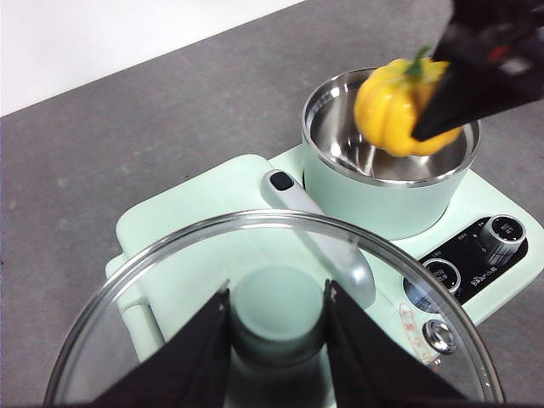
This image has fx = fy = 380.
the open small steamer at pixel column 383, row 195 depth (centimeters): 32
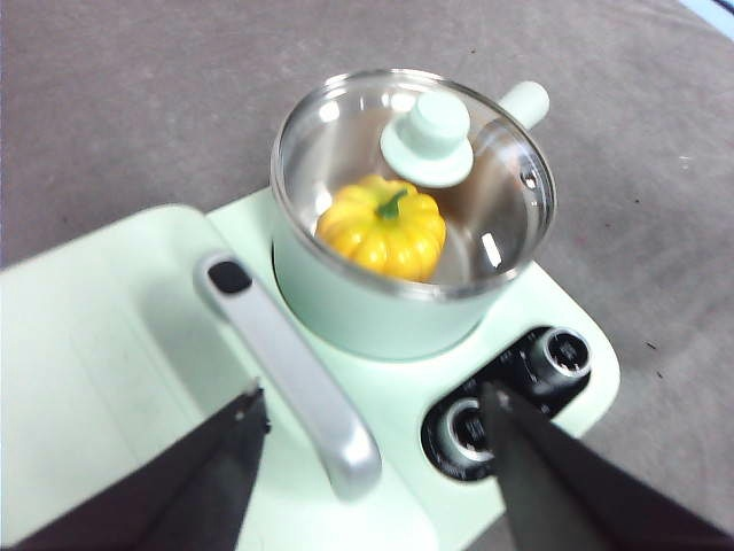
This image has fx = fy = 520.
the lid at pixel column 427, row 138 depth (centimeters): 25
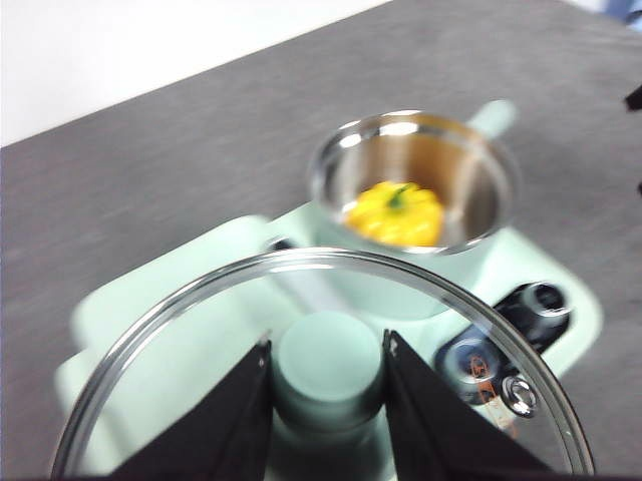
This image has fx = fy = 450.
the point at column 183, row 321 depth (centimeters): 17
